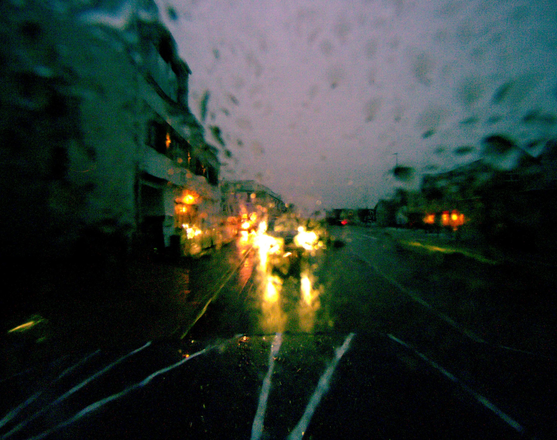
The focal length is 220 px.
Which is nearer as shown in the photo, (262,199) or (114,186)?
(114,186)

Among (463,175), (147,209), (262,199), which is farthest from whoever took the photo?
(262,199)

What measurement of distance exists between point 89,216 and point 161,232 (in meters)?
3.00

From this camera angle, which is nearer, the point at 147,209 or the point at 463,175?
the point at 147,209

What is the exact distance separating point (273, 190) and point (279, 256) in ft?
208

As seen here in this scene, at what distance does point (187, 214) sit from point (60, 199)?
20.4 ft

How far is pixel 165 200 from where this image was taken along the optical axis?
10.5 metres

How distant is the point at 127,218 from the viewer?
25.3 ft

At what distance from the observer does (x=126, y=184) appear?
303 inches

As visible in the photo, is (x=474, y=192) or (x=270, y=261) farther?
(x=474, y=192)

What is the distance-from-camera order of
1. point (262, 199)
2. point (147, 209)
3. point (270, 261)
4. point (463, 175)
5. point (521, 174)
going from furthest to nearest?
point (262, 199) > point (463, 175) > point (521, 174) > point (147, 209) > point (270, 261)

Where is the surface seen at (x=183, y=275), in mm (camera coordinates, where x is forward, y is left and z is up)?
(6666, 2922, -1721)

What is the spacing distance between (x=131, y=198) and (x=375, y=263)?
920 cm

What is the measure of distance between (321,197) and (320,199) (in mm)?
307

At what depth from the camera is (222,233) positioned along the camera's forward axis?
12875 millimetres

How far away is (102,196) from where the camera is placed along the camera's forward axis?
7677mm

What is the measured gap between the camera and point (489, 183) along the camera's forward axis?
32.9 m

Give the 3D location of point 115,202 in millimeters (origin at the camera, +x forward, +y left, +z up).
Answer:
(7648, 5732, 593)

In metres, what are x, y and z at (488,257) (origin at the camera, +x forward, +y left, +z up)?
(7.49, -7.32, -1.32)

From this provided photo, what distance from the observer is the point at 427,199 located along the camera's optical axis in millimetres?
46284

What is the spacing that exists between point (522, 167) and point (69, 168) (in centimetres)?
5022

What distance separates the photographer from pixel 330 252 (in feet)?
35.6

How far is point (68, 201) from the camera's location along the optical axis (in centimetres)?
778
